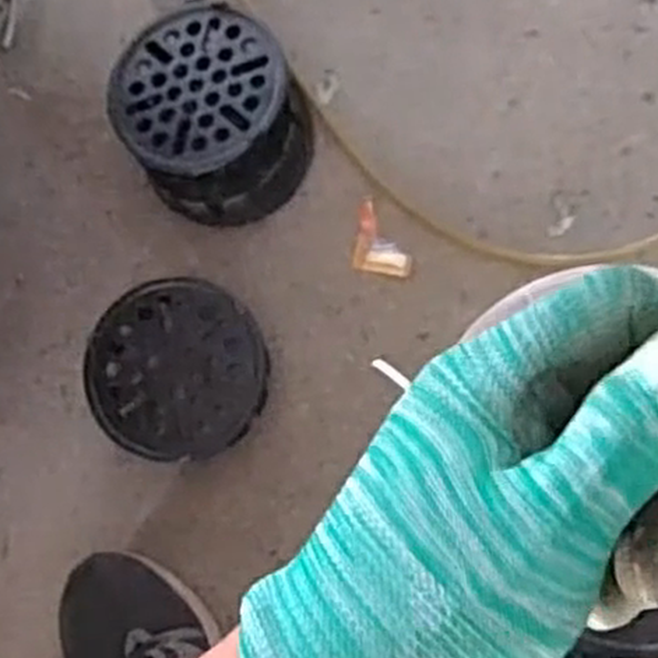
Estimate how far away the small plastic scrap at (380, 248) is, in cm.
76.7
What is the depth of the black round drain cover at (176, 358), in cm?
75.3
